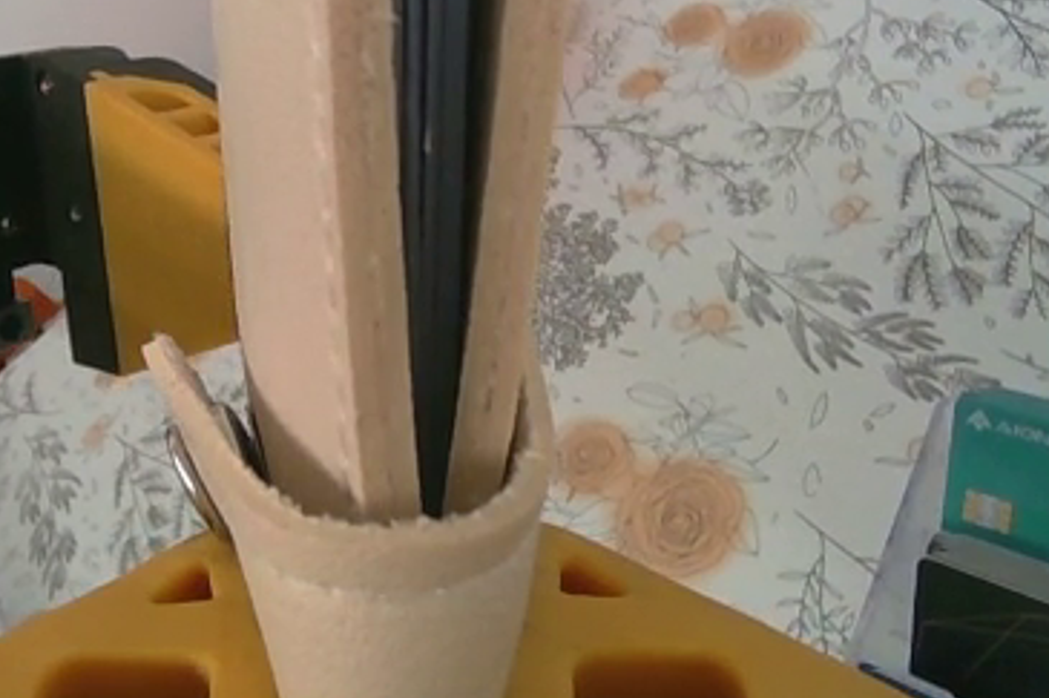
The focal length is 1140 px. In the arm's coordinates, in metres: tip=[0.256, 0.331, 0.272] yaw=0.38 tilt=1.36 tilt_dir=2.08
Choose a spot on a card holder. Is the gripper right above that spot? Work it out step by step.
Card holder: pixel (386, 38)
Going straight down, the gripper lands at: (389, 594)
Gap right in the picture ≈ 0.028 m
Gap up in the picture ≈ -0.002 m
Picture right, in the arm's axes = (cos(yaw), sin(yaw)) = (cos(0.38), sin(0.38)) = (0.929, 0.371)
Picture up, in the arm's axes = (-sin(yaw), cos(yaw)) = (-0.371, 0.929)
Move = gap right × picture right + gap up × picture up = 0.028 × (0.929, 0.371) + (-0.002) × (-0.371, 0.929) = (0.027, 0.009) m
New position = tip + move = (0.256, 0.331) + (0.027, 0.009) = (0.283, 0.340) m
Length of the move = √(0.027² + 0.009²) = 0.028 m
Lined up (within 0.02 m)? 0.028 ≥ 0.02, so no
